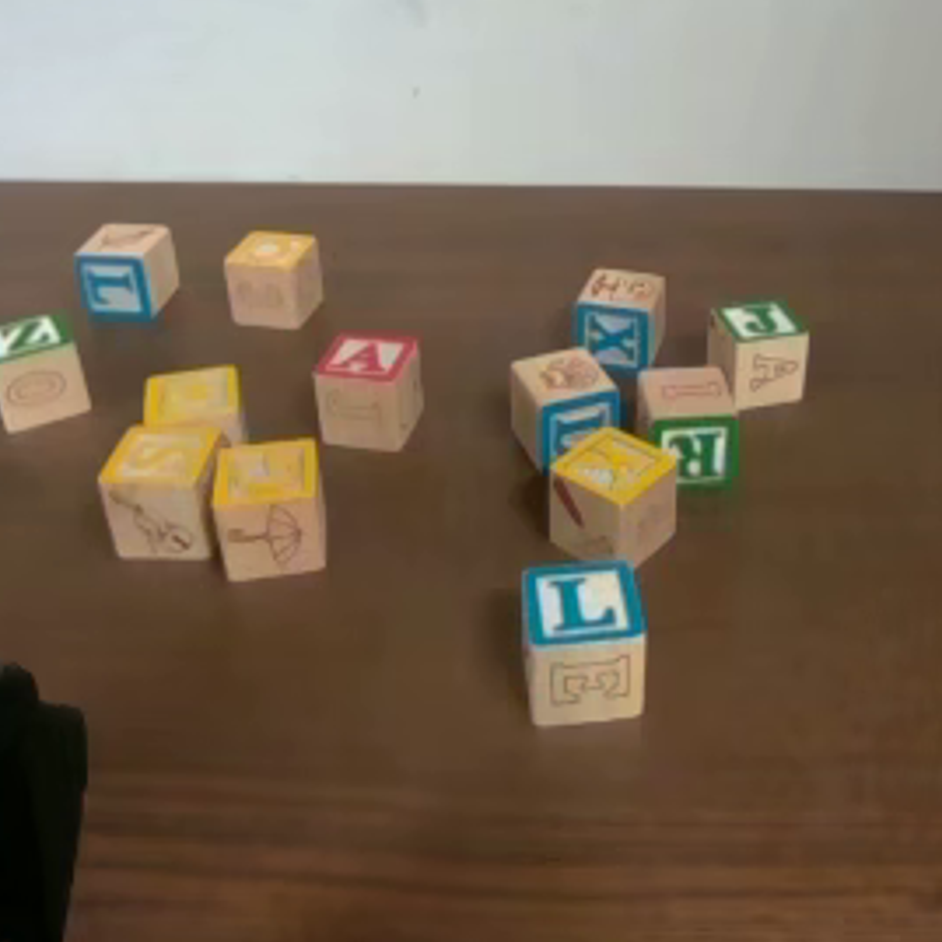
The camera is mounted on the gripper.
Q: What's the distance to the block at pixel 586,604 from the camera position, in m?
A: Approx. 0.304 m.
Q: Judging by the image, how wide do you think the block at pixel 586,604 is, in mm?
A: Approx. 31 mm.
